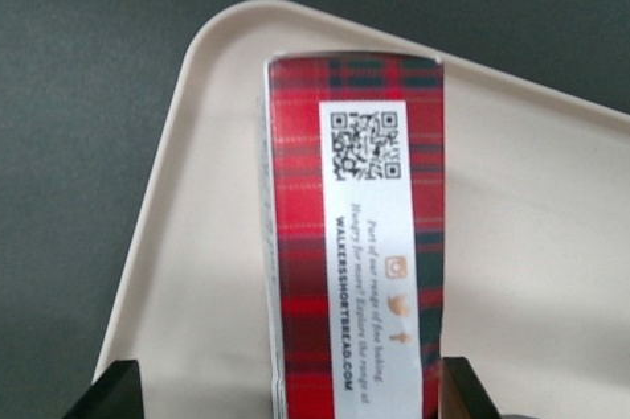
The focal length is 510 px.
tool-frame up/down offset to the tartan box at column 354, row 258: Up by 4.7 cm.
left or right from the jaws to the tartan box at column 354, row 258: Right.
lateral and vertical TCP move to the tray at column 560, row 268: Right by 11.8 cm; up by 0.9 cm.
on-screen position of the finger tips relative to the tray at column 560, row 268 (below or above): Below.
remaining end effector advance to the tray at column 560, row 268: 6.8 cm.
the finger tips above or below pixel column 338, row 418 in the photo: Above.
